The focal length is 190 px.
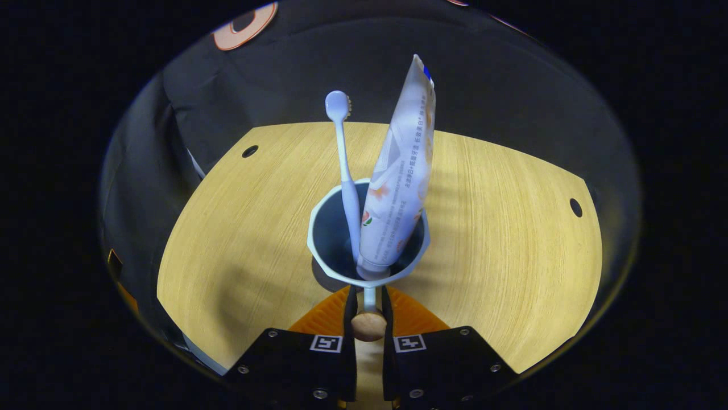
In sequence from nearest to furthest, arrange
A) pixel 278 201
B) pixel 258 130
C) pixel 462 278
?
pixel 462 278 < pixel 278 201 < pixel 258 130

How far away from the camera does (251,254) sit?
235 millimetres

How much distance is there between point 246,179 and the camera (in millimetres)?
331

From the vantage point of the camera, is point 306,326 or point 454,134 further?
point 454,134

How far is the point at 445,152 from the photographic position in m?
0.284

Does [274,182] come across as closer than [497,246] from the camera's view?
No

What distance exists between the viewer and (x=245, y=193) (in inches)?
12.12

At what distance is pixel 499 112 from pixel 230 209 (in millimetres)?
558

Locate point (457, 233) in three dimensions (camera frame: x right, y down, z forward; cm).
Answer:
(11.8, 1.4, 20.7)

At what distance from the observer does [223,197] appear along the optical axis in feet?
1.044

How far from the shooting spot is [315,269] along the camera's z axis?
20.8 cm

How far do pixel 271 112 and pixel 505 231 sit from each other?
0.608 meters

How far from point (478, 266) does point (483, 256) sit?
0.017m

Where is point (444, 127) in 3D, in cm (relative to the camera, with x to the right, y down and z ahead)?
(17.3, -22.3, 31.5)

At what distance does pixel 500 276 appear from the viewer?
6.73 inches

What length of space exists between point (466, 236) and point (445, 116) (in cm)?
27.4

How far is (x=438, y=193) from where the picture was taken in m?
0.240

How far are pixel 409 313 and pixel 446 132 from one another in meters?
0.383

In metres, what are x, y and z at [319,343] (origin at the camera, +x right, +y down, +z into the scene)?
(-0.019, 0.063, 0.067)

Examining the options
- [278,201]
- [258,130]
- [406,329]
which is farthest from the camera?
[258,130]

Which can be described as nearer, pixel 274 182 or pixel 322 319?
pixel 322 319

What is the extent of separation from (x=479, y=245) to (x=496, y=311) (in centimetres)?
9.7

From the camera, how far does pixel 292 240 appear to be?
23.8 centimetres
